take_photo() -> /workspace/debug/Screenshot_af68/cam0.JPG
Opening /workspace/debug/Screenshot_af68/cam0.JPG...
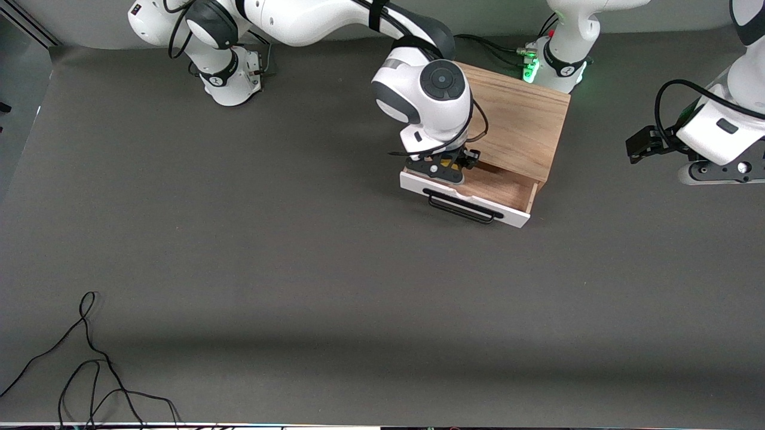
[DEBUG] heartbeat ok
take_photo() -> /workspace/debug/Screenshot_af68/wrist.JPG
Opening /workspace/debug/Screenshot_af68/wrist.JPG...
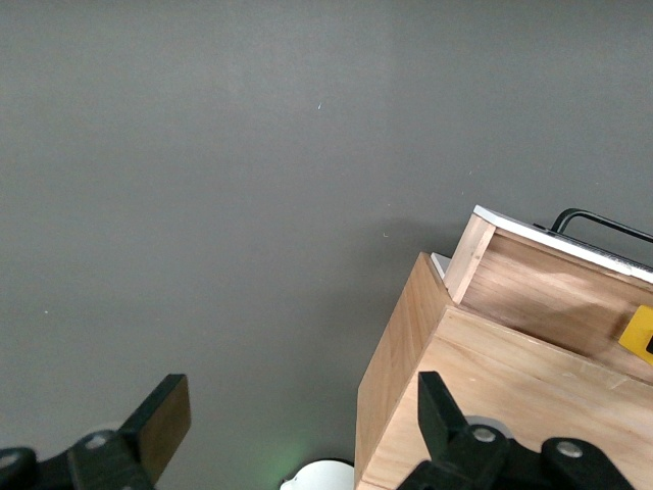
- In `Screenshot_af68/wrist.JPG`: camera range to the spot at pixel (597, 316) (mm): 452
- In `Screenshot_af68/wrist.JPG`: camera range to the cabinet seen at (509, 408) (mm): 404
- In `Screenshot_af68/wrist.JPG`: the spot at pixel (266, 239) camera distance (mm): 607
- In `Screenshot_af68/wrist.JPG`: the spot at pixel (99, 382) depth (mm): 711
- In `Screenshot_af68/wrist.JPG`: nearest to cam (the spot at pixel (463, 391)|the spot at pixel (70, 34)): spot at pixel (463, 391)
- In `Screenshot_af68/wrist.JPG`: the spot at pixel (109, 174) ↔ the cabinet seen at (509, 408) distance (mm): 627
